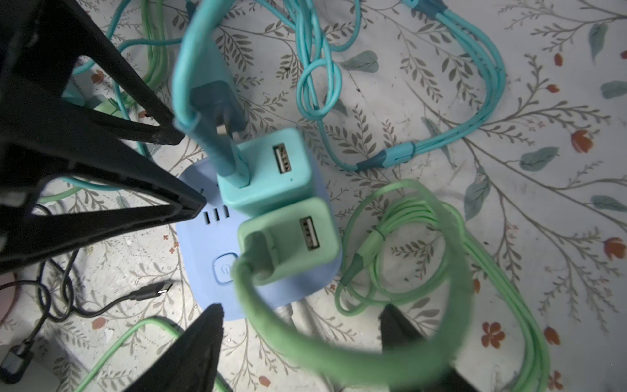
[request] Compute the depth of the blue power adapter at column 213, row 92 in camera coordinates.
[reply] The z-distance from the camera to the blue power adapter at column 213, row 92 is 13.7 centimetres.
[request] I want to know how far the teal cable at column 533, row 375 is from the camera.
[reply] Relative to the camera, the teal cable at column 533, row 375 sits at a depth of 14.4 centimetres.
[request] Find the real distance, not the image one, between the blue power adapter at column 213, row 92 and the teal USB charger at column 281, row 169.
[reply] As the crow flies, the blue power adapter at column 213, row 92 to the teal USB charger at column 281, row 169 is 8.1 centimetres.
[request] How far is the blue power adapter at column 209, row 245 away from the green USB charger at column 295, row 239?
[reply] Between the blue power adapter at column 209, row 245 and the green USB charger at column 295, row 239, the distance is 7.4 centimetres.
